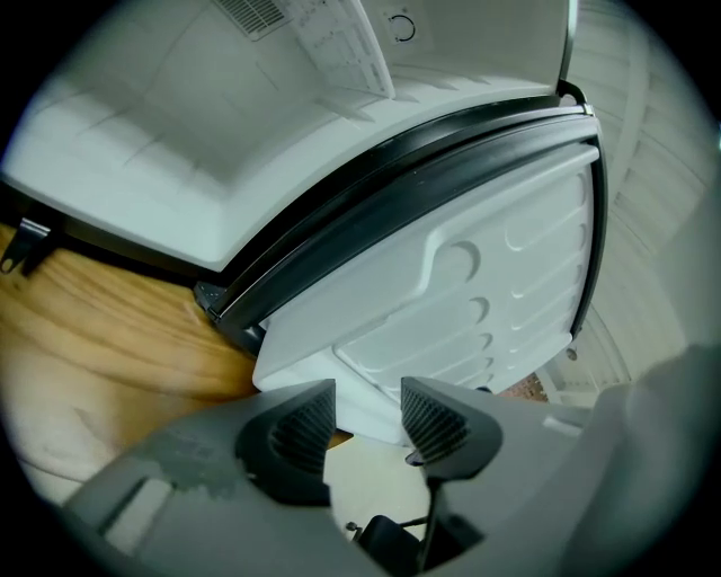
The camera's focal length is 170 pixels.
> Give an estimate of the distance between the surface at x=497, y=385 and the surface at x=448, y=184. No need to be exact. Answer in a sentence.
The surface at x=448, y=184 lies at a distance from the surface at x=497, y=385 of about 0.35 meters.
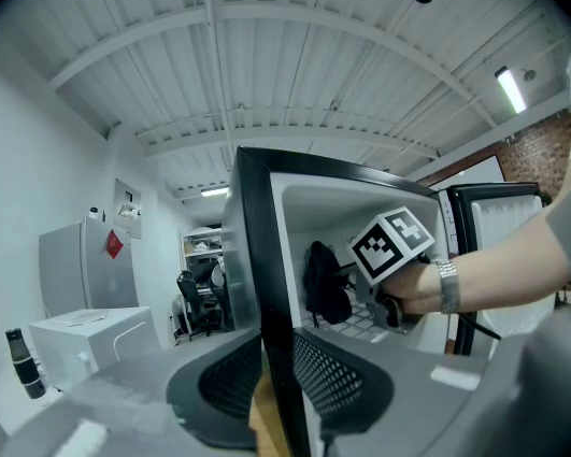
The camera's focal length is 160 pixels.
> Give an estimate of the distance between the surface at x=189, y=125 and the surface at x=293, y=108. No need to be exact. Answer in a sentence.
The surface at x=293, y=108 lies at a distance from the surface at x=189, y=125 of about 1.33 meters.
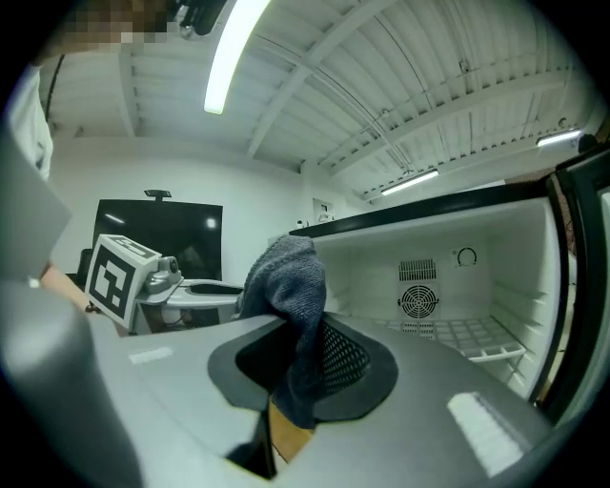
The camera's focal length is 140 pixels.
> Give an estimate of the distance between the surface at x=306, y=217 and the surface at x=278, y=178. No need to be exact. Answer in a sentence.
The surface at x=278, y=178 lies at a distance from the surface at x=306, y=217 of about 0.77 meters.
